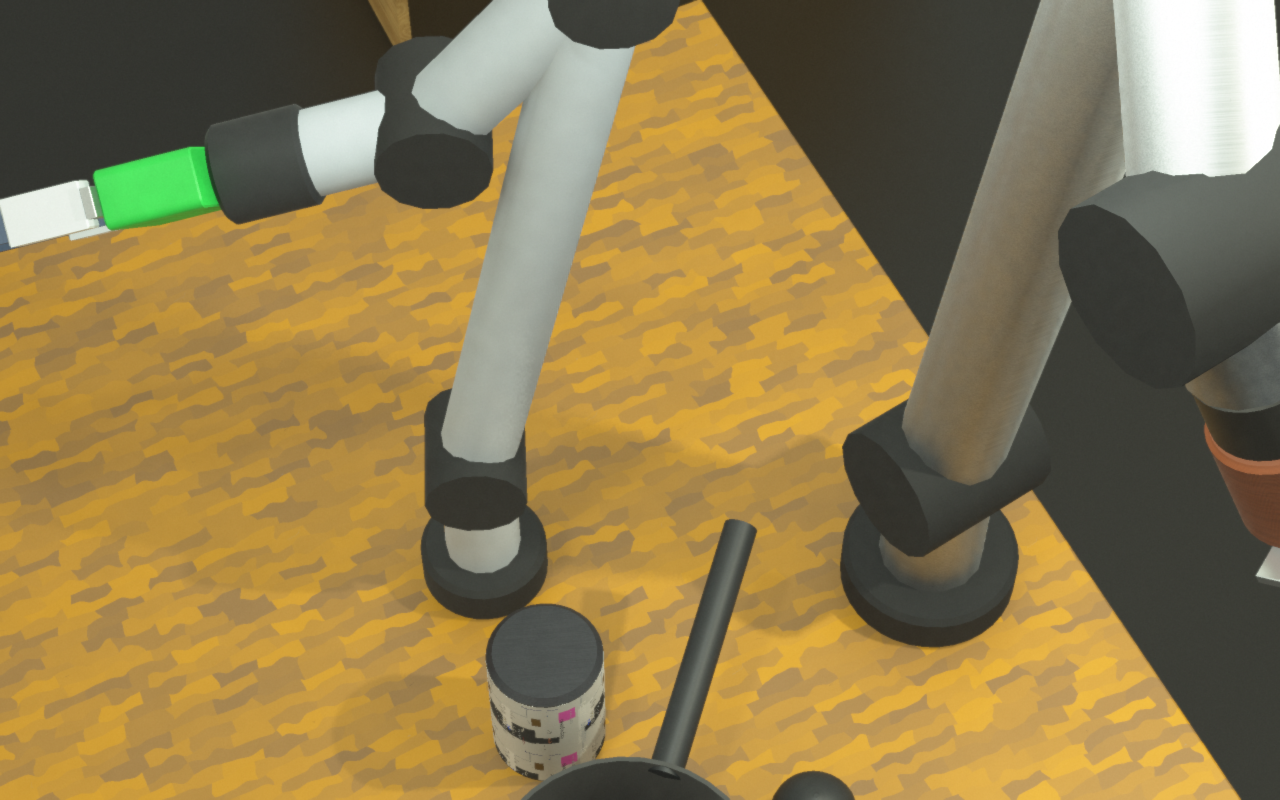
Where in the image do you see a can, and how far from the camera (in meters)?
(546, 690), 1.637 meters

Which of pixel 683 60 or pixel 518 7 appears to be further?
pixel 683 60

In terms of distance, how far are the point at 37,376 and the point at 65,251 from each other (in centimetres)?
11.4

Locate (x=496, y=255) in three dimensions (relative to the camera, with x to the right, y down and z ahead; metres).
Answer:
(-0.082, -0.083, 1.511)

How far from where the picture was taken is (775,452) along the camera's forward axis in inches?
73.59

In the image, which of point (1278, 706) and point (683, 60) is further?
point (1278, 706)

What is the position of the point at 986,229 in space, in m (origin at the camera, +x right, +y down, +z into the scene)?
(0.186, -0.092, 1.423)

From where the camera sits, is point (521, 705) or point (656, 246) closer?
point (521, 705)

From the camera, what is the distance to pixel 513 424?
5.363 ft

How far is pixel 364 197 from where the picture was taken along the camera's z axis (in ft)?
6.566

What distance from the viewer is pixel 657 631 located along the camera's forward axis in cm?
178.7

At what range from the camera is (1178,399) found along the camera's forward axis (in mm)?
2858

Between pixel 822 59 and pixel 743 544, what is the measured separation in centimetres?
154.4

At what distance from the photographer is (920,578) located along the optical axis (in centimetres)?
175.2

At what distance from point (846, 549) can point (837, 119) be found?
137.2 centimetres

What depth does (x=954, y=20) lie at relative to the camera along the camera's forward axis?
3.173 metres

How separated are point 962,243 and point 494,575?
45.6 centimetres

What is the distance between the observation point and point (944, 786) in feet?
5.645
